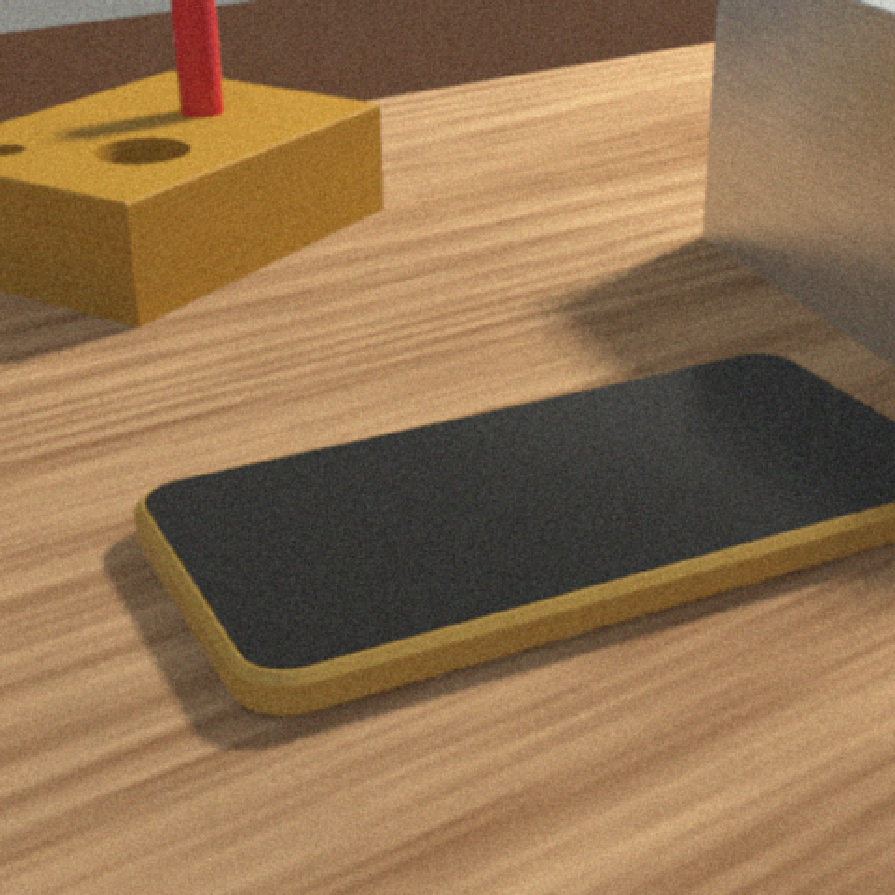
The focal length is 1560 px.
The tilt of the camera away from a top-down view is 63°.
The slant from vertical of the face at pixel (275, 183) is 0°.
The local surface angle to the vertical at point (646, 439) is 90°.
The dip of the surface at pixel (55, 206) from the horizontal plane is 90°.
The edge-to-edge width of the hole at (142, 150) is 0.024 meters.
